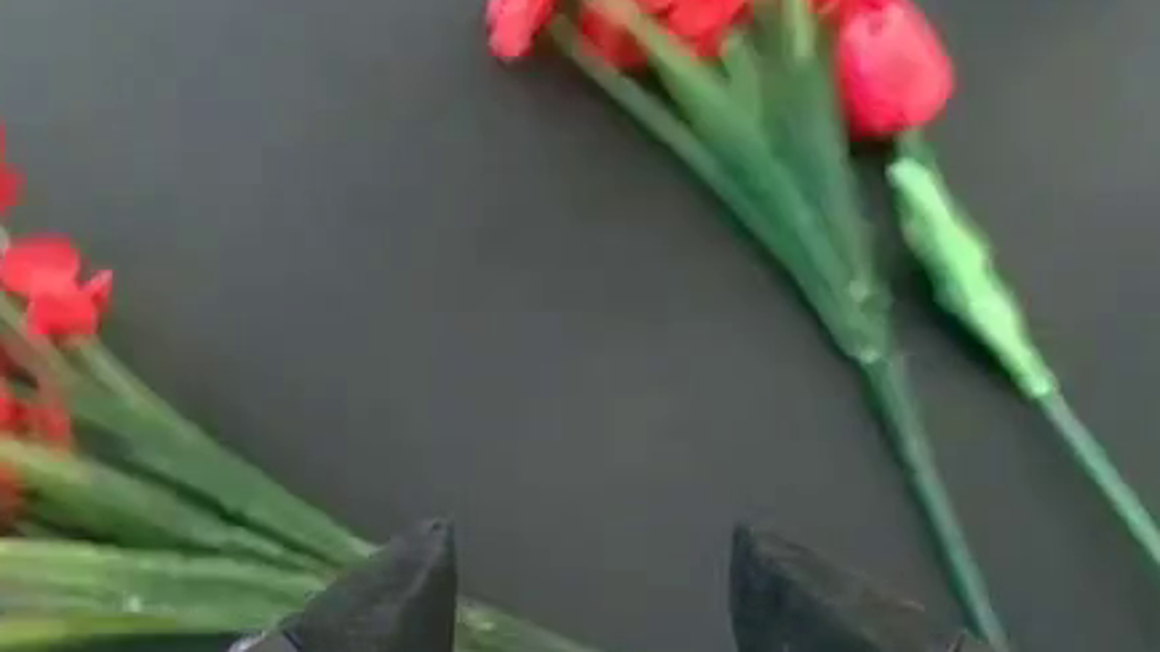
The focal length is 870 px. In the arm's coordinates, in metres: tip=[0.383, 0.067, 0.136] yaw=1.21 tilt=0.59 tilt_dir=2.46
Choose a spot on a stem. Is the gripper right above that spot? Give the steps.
Stem: pixel (1081, 439)
Where the gripper would land: (457, 582)
Error right in the picture: about 0.218 m
Error up in the picture: about 0.049 m
Picture right, in the arm's axes = (cos(yaw), sin(yaw)) = (cos(1.21), sin(1.21)) = (0.353, 0.936)
Picture up, in the arm's axes = (-sin(yaw), cos(yaw)) = (-0.936, 0.353)
Move = error right * picture right + error up * picture up = 0.218 * (0.353, 0.936) + 0.049 * (-0.936, 0.353) = (0.031, 0.221) m
New position = tip + move = (0.383, 0.067) + (0.031, 0.221) = (0.414, 0.288) m
Distance to move = sqrt(0.031^2 + 0.221^2) = 0.223 m
Lined up (within 0.02 m)? 0.223 >= 0.02, so no
